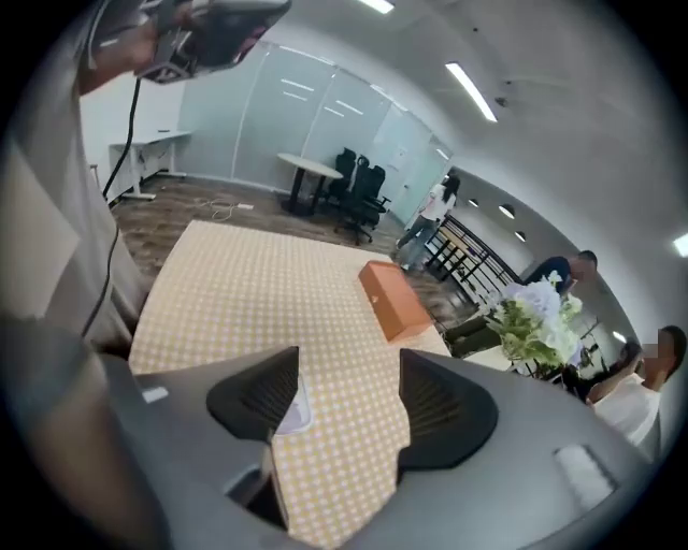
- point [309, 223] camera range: 2.23 m
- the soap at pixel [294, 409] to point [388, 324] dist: 0.30 m
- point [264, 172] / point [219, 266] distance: 2.78 m
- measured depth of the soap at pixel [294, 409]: 0.20 m
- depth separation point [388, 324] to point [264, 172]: 1.89 m
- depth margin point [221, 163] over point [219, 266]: 1.59 m
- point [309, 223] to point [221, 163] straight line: 1.83 m
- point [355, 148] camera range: 2.53 m
